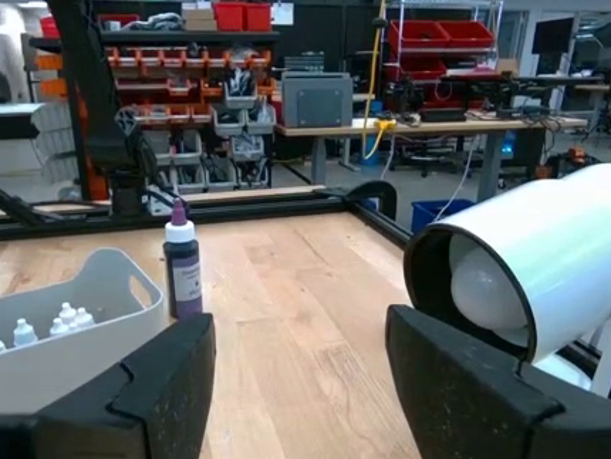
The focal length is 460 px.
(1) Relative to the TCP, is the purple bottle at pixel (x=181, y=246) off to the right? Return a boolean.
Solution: false
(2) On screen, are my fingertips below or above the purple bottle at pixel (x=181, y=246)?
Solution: below
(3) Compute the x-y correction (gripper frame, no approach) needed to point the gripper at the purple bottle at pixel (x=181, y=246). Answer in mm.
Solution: 85 millimeters to the left and 102 millimeters down
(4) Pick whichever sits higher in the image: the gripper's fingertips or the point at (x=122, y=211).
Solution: the point at (x=122, y=211)
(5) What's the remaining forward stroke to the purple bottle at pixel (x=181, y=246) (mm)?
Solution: 314 millimeters
